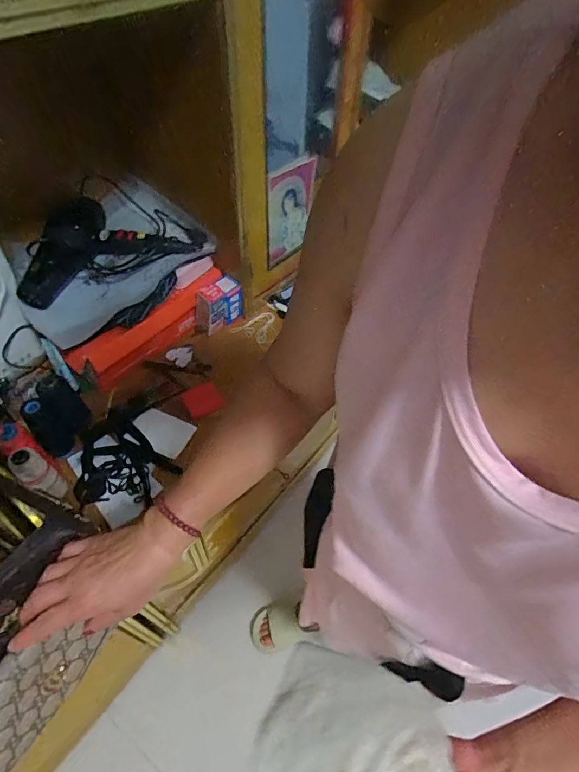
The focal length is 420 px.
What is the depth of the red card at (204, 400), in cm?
77.5
